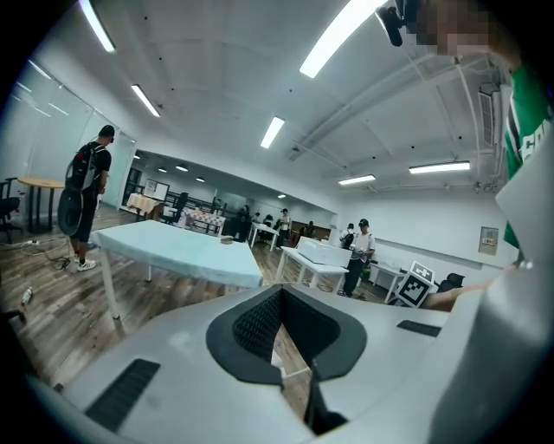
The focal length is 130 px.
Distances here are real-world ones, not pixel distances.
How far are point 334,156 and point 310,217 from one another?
323.3 cm

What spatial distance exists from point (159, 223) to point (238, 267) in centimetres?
109.9

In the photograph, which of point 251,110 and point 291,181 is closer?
point 251,110

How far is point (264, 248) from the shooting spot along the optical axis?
4.727 m

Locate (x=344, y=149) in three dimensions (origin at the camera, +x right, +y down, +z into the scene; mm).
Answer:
(1703, -1938, 3036)

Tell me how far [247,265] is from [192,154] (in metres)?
3.972

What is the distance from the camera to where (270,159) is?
4.060m

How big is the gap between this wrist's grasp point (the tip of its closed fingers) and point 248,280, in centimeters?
79.3

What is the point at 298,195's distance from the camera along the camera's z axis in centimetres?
461.0

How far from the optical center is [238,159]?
369.4 cm

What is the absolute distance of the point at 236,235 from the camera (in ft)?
10.009

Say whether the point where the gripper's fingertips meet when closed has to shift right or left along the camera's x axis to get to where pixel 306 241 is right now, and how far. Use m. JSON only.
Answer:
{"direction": "right", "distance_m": 0.353}

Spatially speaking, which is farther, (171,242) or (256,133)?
(256,133)

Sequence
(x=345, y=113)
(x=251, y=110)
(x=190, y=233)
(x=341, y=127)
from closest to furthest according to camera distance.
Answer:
(x=190, y=233), (x=345, y=113), (x=341, y=127), (x=251, y=110)

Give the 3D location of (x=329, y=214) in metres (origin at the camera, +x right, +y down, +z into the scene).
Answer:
(2.349, -0.362, 6.032)

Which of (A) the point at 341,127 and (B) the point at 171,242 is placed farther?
(A) the point at 341,127

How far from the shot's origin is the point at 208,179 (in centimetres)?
507.0

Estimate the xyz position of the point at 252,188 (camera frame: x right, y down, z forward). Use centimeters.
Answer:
(-118.3, -143.1, 541.8)

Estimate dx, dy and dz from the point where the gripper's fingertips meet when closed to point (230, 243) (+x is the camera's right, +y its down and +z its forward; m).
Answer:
(-0.542, 0.174, 1.248)

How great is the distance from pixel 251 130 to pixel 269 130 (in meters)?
1.616

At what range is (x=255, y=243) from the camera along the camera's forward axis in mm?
5104

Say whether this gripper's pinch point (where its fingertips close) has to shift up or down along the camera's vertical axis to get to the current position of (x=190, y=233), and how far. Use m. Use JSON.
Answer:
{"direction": "down", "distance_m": 0.066}

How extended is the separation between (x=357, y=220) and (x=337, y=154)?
249.0cm

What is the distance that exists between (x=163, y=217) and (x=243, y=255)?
3042mm

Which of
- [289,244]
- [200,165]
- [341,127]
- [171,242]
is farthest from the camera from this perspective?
[289,244]

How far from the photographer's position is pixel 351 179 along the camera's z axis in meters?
3.296

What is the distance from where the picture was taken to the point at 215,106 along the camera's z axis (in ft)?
8.370
